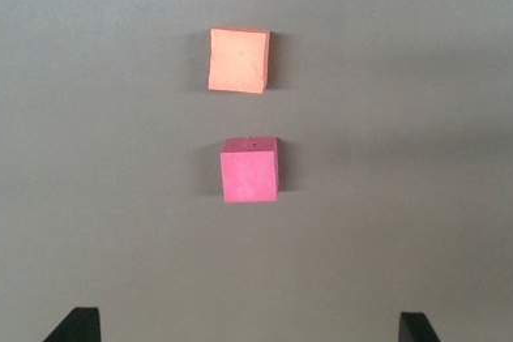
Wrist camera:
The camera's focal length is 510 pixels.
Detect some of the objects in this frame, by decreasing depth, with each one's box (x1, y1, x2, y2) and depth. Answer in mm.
- pink cube: [221, 137, 278, 202]; 562 mm
- orange cube: [208, 27, 270, 94]; 531 mm

